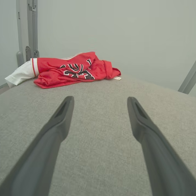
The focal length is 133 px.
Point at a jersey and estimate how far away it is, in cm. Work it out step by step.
Location: (69, 69)
Endpoints: (7, 76), (111, 65)
Size in pixels = √((111 - 7)² + (76 - 65)²) = 105 px
True size ≈ 31.7 cm
Depth = focal length · true size / size in pixels = 133 · 31.7 / 105 = 40.2 cm
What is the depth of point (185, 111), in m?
0.37
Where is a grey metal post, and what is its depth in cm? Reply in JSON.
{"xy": [29, 30], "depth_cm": 82.8}
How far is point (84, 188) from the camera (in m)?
0.19
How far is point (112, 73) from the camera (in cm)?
47.1
